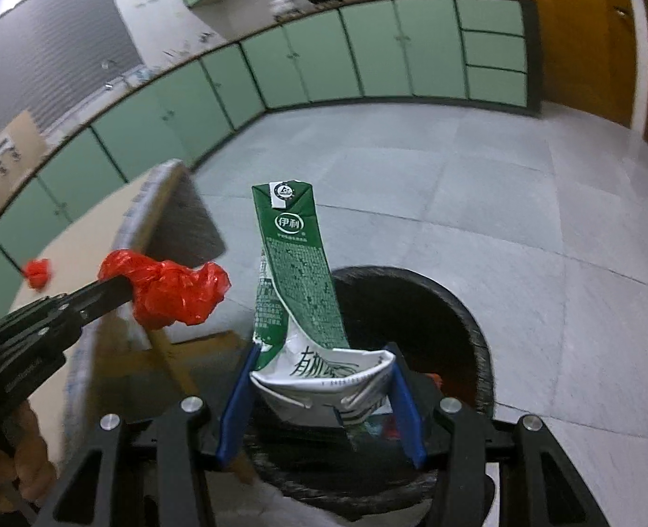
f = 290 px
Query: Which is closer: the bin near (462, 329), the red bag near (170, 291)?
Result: The red bag
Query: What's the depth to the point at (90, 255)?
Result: 309mm
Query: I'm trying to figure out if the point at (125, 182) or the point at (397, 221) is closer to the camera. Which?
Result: The point at (397, 221)
